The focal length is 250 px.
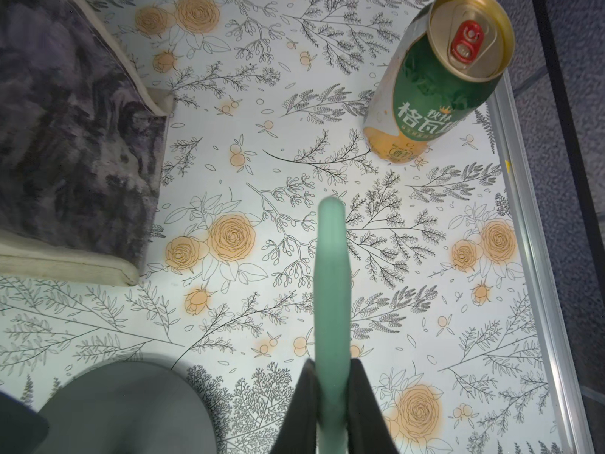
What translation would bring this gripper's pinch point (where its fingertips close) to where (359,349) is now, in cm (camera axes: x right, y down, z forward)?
(4.1, 5.1, 12.9)

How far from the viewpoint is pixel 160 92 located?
0.242 meters

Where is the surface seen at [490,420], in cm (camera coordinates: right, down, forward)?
(17.5, 16.8, 21.8)

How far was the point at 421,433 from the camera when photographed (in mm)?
215

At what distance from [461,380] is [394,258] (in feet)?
0.404

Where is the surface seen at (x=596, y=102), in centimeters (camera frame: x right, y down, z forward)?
(29.8, -11.8, 22.8)

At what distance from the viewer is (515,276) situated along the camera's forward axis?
0.779ft

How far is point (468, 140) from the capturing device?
25.6cm

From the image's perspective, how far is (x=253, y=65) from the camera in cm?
25.6

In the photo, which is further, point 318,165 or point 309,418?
point 318,165

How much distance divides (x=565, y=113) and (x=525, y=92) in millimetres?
64

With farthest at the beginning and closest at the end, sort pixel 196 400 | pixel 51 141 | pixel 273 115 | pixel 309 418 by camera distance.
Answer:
pixel 273 115
pixel 196 400
pixel 51 141
pixel 309 418

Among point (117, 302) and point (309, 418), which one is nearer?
point (309, 418)

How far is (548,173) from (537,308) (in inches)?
6.13

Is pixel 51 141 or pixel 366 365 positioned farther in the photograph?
pixel 366 365

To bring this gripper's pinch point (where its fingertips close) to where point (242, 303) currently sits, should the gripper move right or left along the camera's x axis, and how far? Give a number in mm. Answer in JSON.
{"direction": "left", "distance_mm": 61}

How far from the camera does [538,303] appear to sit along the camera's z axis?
0.250 m

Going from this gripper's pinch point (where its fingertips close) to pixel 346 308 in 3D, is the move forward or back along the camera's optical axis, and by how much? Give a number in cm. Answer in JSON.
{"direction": "back", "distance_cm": 1.7}

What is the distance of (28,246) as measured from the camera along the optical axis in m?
0.144

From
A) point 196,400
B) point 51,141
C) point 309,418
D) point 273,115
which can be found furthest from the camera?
point 273,115

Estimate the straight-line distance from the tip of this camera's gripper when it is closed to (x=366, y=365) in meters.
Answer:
0.150

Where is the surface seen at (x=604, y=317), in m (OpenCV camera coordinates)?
(0.322, 0.091, 0.237)

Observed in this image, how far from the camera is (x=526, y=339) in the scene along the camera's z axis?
9.01 inches

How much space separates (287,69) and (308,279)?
193mm

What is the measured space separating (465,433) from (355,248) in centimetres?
18.6

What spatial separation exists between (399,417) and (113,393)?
0.231 meters

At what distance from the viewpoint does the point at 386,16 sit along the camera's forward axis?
27.1 cm
